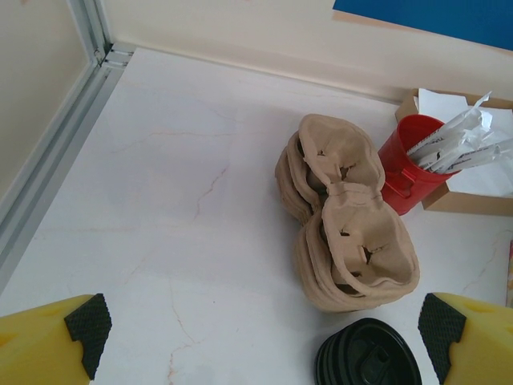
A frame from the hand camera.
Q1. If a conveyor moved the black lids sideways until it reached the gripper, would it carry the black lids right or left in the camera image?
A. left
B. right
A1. A

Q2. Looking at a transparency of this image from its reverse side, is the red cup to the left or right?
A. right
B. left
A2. B

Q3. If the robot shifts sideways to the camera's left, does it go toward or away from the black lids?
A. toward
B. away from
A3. B

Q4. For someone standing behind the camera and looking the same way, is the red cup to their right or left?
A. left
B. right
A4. B

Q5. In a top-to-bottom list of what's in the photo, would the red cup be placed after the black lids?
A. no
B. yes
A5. A

